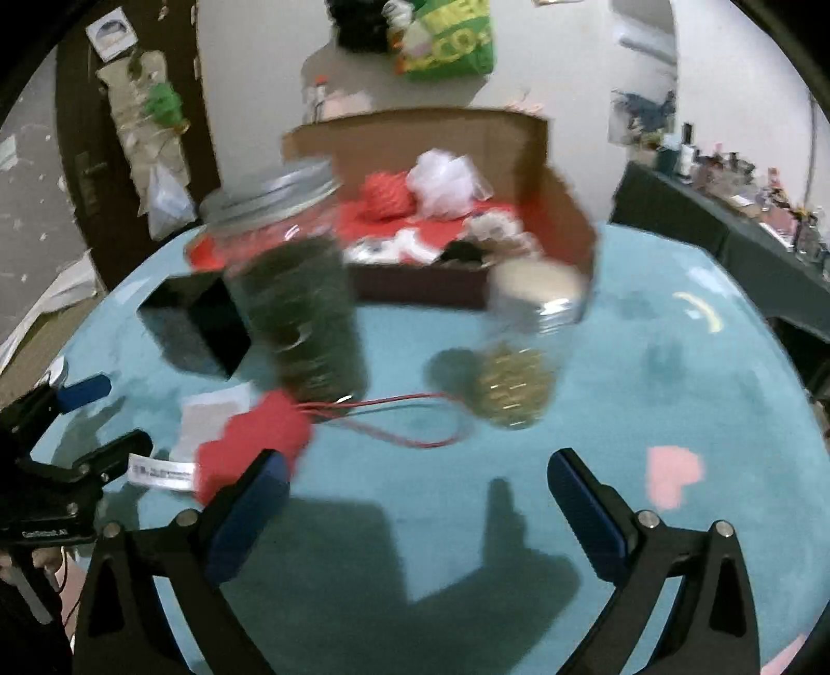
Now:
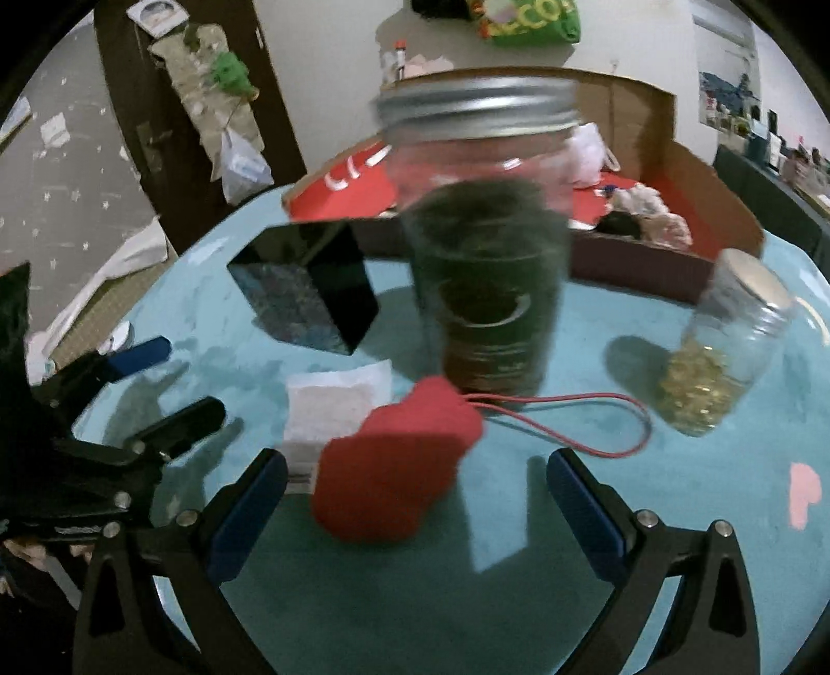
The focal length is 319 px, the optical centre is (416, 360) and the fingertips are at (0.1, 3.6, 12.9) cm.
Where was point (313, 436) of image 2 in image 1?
[195, 442]
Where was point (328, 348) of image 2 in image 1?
[212, 374]
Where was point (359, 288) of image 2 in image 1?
[234, 325]
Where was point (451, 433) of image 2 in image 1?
[280, 434]
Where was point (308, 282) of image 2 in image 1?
[190, 324]
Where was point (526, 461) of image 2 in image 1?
[352, 455]
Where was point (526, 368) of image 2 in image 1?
[331, 380]
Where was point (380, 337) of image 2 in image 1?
[251, 363]
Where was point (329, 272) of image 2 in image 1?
[207, 315]
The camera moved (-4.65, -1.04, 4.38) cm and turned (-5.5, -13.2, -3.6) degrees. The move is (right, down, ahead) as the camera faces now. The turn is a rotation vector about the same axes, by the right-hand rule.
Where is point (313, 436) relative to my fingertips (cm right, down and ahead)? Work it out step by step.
Same point in image 1: (195, 442)
Lens distortion: too large to triangulate
Depth by eye ≈ 13.7 cm
Right of the camera ≈ -4.7 cm
Down from the camera ≈ 3.4 cm
From the fingertips = (right, down, depth) - fingertips = (-4.7, 3.4, 13.7) - (0.1, 3.6, 12.9) = (-4.8, -0.2, 0.8) cm
Between the fingers? maybe
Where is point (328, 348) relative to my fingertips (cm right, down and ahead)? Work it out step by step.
Same point in image 1: (212, 374)
Lens distortion: too large to triangulate
Depth by eye ≈ 18.1 cm
Right of the camera = (x - centre x) · depth / focal length = (328 - 416) · 18.1 / 319 = -5.0 cm
Down from the camera = (y - centre y) · depth / focal length = (348 - 360) · 18.1 / 319 = -0.7 cm
From the fingertips = (right, down, depth) - fingertips = (-5.0, -0.7, 18.1) - (0.1, 3.6, 12.9) = (-5.1, -4.3, 5.2) cm
Between the fingers? no
